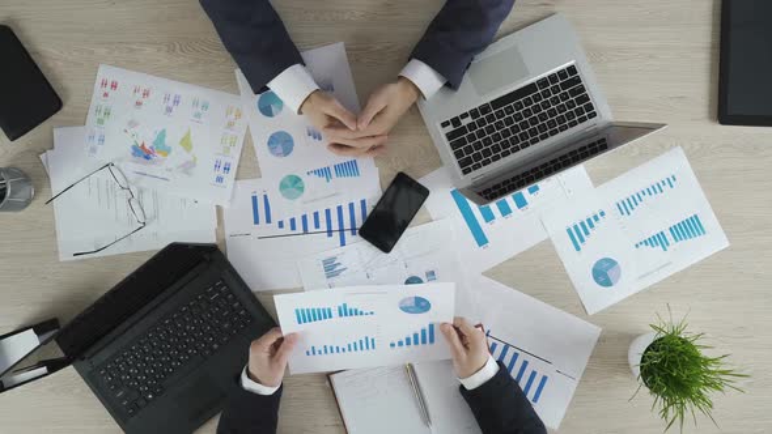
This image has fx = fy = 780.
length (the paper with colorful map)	0.30 m.
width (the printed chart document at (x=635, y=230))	0.21 m.
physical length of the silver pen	0.13 m.
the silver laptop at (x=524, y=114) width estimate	0.32 m.
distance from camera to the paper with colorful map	1.47 m.
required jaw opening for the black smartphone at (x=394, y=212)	0.07 m.
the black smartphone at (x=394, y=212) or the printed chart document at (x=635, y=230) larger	The printed chart document.
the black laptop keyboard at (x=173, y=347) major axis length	0.29 m.
